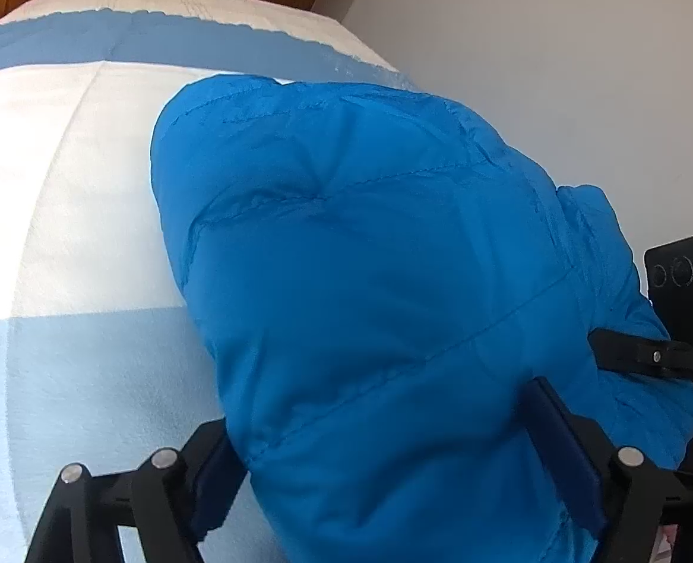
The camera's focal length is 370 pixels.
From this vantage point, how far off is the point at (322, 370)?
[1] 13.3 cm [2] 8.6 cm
2
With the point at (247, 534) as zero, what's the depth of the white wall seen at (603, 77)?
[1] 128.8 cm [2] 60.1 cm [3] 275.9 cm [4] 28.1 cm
2
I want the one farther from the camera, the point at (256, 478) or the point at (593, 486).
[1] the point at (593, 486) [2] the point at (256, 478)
2
